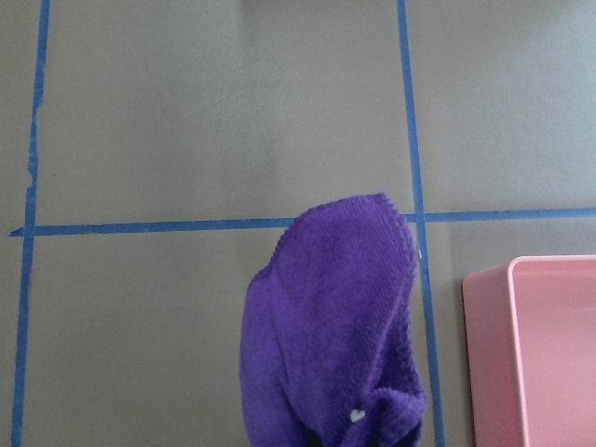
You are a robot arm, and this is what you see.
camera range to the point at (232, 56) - 48.0 cm.
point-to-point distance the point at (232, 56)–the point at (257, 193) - 15.9 cm.
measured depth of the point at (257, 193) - 45.8 cm.
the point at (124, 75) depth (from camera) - 46.5 cm.
